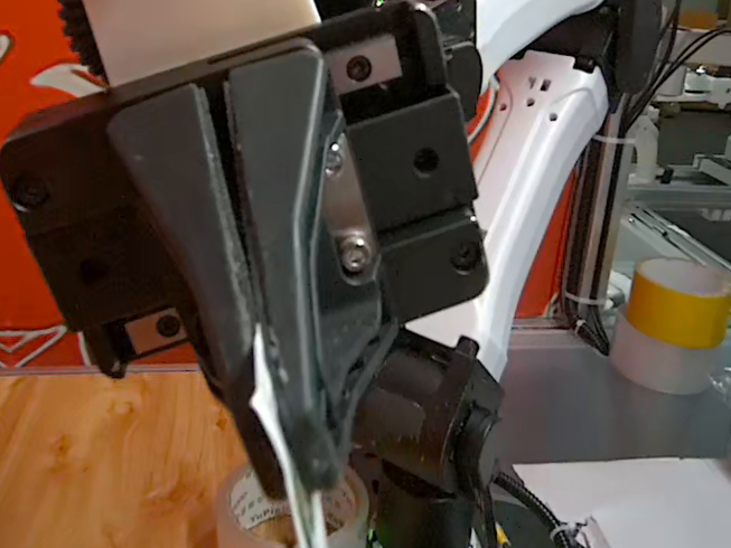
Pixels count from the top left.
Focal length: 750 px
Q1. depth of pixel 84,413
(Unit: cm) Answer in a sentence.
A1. I'd estimate 62 centimetres.

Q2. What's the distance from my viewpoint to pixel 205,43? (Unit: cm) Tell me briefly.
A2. Depth: 16 centimetres.

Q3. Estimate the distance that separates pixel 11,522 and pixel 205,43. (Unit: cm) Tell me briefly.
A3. Looks like 45 centimetres.

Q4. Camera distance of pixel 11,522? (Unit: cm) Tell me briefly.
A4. Around 51 centimetres.

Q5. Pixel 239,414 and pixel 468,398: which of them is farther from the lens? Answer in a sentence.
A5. The farther one is pixel 468,398.

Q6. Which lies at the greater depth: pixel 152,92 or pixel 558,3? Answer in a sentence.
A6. I'd go with pixel 558,3.

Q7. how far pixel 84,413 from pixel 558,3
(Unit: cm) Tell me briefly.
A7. Somewhere around 47 centimetres.

